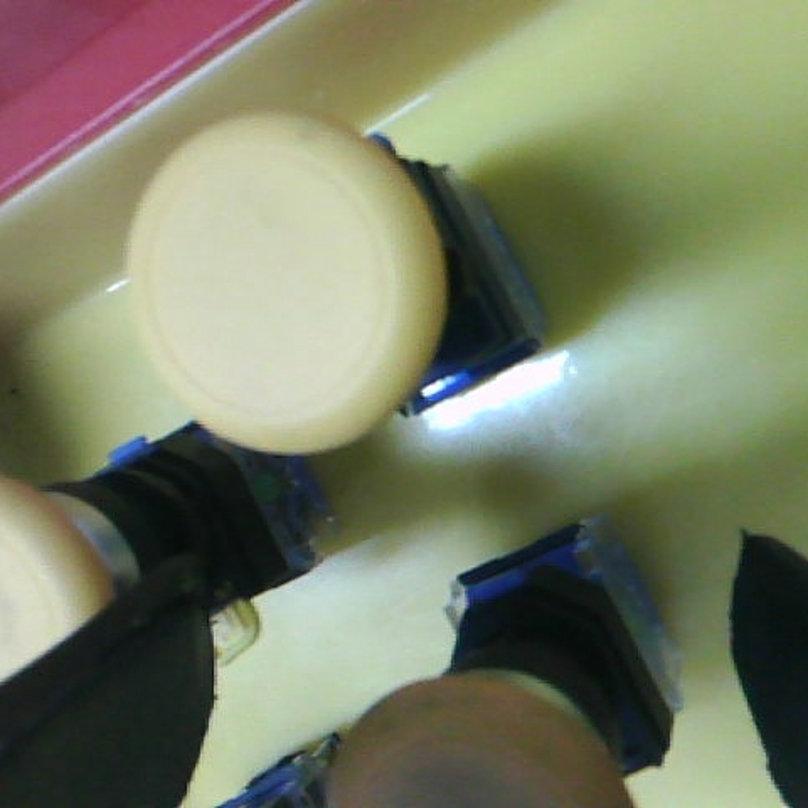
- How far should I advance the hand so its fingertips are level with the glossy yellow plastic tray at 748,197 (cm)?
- 5.8 centimeters or so.
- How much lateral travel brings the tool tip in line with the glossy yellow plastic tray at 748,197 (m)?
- Close to 0.049 meters right.
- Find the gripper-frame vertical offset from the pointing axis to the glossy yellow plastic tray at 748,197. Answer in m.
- Move the gripper 0.049 meters up.
